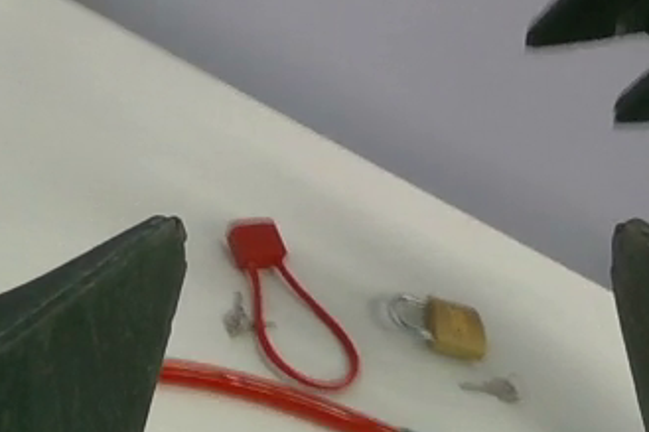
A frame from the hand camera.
Suppose the picture is shown in a mirror. Does the padlock then appear on the right?
No
To approach the padlock, should a gripper at the image's centre head right or left in the picture?
Right
